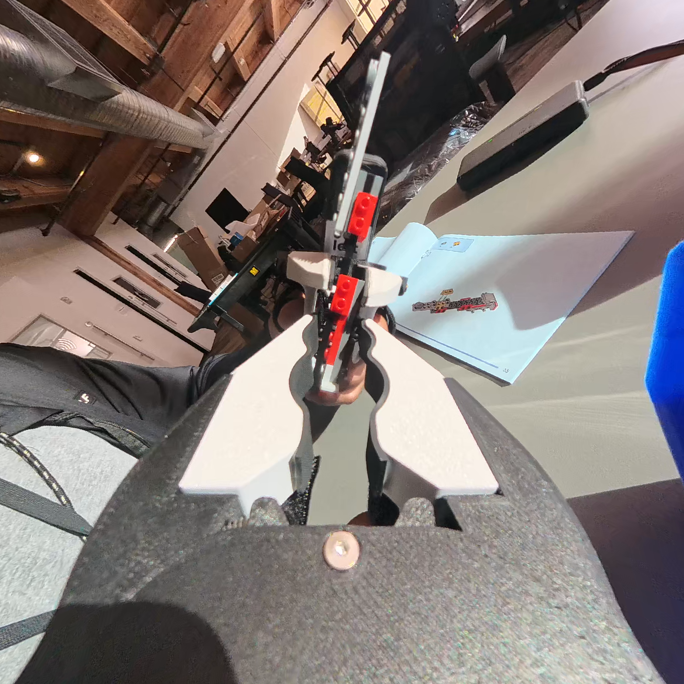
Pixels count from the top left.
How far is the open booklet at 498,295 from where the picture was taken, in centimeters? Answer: Approximately 24.1 cm.
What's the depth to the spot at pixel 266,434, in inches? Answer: The depth is 3.0 in.
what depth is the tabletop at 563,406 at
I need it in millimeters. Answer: Its depth is about 160 mm.
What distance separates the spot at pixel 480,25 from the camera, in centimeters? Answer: Close to 103.7 cm.
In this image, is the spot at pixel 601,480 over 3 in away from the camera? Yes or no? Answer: Yes.
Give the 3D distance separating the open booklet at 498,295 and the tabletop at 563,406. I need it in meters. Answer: Around 0.109 m.
